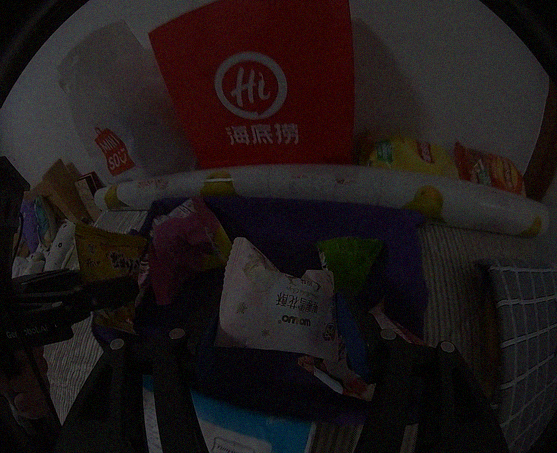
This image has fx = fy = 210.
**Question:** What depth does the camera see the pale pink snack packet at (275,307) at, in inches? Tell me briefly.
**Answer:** Around 3.5 inches.

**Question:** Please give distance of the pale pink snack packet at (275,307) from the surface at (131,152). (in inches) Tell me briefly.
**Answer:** Just about 12.8 inches.

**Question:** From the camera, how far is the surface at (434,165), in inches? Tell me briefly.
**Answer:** Roughly 9.6 inches from the viewpoint.

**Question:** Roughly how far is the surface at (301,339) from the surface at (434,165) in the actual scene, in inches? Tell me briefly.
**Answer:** roughly 11.9 inches

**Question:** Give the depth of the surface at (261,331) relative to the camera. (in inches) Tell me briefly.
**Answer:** 3.3 inches or so.

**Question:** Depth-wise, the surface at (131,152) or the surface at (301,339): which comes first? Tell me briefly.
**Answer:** The surface at (301,339), it seems.

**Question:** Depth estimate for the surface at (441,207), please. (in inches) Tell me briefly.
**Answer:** Somewhere near 7.7 inches.

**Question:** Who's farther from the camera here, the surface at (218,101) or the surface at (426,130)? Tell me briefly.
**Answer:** Probably the surface at (426,130).

